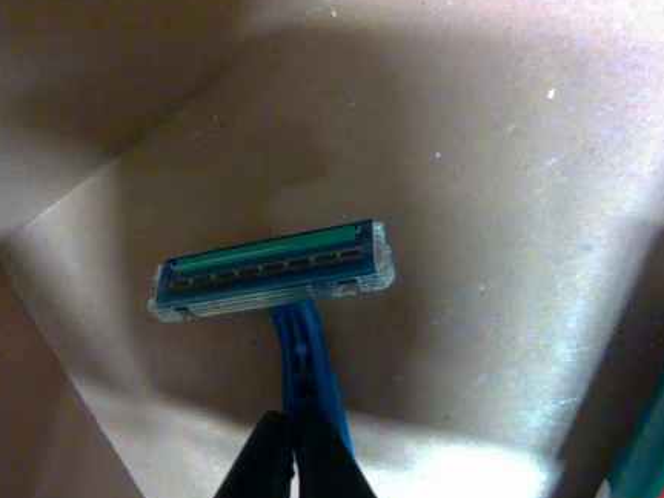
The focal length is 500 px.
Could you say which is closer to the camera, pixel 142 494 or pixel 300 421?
pixel 300 421

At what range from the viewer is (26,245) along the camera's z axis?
0.112m

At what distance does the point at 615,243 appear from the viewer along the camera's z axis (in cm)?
9.0

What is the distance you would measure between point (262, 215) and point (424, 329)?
0.039 m

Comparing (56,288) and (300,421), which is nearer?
(300,421)

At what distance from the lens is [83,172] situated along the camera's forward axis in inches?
4.01

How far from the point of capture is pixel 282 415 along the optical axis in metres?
0.087

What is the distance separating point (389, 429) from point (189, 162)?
2.71 inches

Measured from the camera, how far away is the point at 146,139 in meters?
0.102

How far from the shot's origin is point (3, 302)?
4.40 inches

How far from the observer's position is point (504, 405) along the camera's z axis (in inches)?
3.87

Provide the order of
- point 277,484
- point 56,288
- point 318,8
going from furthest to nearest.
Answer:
point 56,288, point 318,8, point 277,484

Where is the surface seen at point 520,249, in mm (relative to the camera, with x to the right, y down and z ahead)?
(33, 0, 93)

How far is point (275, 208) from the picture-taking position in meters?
0.099

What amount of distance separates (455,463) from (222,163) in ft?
0.252

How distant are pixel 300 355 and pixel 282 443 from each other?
0.083 ft

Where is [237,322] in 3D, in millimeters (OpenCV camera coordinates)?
(-20, 16, 105)

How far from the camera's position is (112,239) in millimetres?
107

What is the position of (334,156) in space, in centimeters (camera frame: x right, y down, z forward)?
(0.0, -1.8, 9.6)

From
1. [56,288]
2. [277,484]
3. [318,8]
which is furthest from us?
[56,288]

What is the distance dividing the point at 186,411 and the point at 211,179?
0.054 meters

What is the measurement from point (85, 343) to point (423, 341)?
0.078 meters
